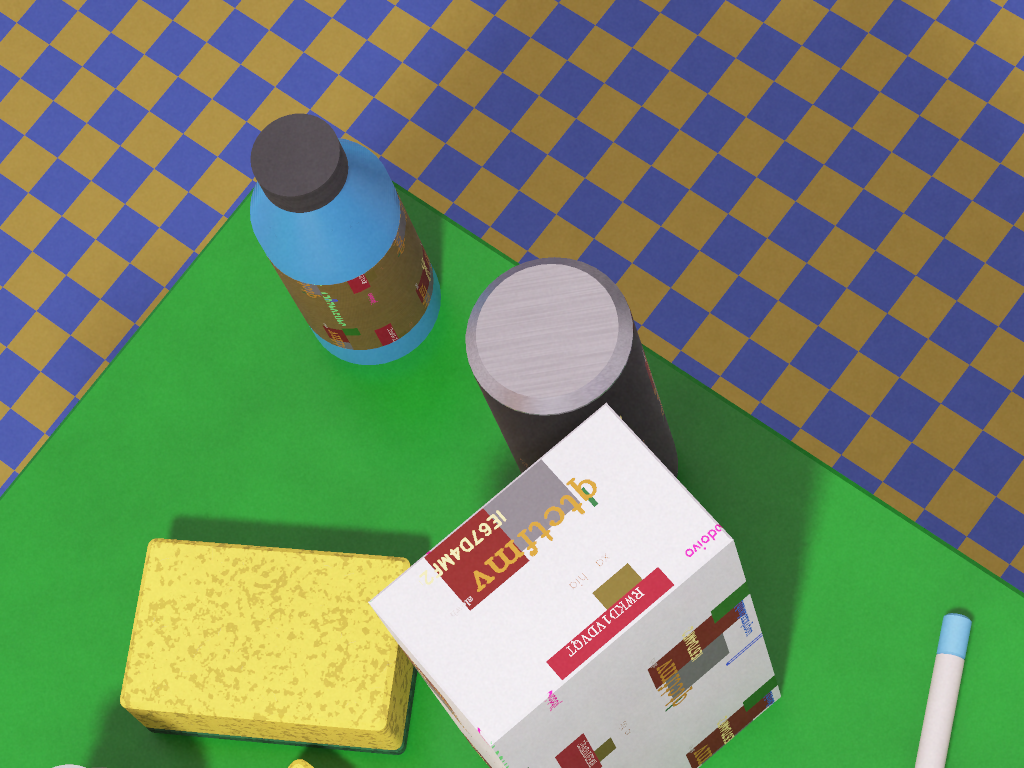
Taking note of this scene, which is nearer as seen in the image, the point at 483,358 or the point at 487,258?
the point at 483,358

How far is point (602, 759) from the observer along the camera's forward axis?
35.68 inches

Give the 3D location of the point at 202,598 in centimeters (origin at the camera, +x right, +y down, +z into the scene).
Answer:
(-10.6, 7.3, 100.1)

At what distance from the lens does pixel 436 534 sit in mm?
1035

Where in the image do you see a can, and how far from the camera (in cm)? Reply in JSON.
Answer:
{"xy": [561, 358], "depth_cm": 90.5}

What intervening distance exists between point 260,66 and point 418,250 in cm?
117.3

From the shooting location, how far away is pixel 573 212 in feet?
6.855

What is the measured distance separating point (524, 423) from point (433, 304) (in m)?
0.150

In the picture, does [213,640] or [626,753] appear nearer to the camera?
[626,753]

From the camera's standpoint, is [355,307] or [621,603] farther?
[355,307]

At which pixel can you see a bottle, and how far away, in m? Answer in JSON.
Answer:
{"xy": [341, 241], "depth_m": 0.976}

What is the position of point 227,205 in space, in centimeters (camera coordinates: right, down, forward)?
(-20.8, -13.1, 213.8)

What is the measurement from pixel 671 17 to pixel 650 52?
0.104 feet

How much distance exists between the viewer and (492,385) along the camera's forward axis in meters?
0.908

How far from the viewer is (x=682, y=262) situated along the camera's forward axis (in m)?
2.061

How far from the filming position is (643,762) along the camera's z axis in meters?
0.939

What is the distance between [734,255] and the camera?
6.748 feet

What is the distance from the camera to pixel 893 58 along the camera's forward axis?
2.092 metres

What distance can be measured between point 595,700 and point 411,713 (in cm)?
16.7
